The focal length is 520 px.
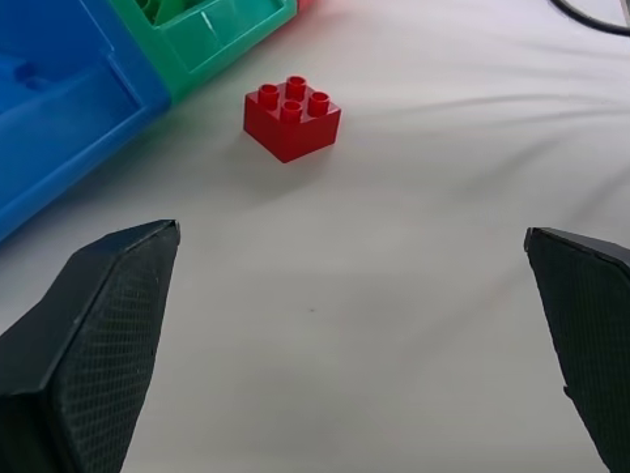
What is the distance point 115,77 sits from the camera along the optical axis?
6.81 inches

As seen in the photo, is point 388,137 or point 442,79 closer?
point 388,137

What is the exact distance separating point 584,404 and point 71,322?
0.077 meters

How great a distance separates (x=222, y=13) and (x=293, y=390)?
16.7cm

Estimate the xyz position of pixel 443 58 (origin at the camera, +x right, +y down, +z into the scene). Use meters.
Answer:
(0.078, -0.108, 0.307)

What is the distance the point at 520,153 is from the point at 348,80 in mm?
96

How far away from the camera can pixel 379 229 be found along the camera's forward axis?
0.644ft

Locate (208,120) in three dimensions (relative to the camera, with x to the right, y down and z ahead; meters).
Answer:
(-0.048, -0.053, 0.233)

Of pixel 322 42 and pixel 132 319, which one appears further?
pixel 322 42

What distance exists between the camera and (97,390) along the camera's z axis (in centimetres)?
6.7

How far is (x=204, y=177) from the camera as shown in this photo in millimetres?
206

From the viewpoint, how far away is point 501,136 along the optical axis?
0.253m

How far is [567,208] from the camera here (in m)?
0.219

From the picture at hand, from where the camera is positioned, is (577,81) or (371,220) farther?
(577,81)

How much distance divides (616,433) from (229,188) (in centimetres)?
15.7

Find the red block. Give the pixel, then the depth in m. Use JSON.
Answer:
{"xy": [292, 119], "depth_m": 0.210}

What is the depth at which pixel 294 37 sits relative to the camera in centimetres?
30.1

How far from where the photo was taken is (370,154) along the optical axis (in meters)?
0.229
